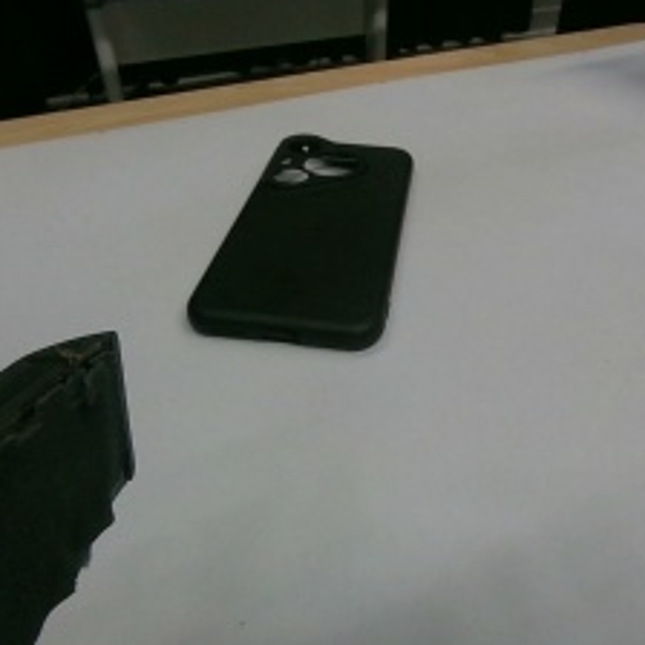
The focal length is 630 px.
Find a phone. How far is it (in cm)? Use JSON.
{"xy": [298, 277], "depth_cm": 25.8}
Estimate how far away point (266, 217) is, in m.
0.291
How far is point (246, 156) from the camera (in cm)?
36.2
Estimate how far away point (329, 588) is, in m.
0.169
